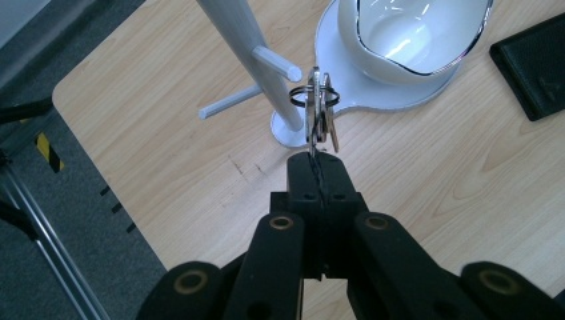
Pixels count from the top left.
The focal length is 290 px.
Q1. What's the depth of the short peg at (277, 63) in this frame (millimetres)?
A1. about 140 mm

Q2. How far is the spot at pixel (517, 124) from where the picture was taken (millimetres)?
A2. about 309 mm

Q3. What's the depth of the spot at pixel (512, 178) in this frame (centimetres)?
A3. about 30.2 cm

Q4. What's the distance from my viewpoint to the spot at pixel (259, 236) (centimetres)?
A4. about 6.7 cm

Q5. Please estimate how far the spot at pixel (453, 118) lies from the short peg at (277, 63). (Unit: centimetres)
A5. about 26.5 cm

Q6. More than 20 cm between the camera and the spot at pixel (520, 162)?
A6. yes

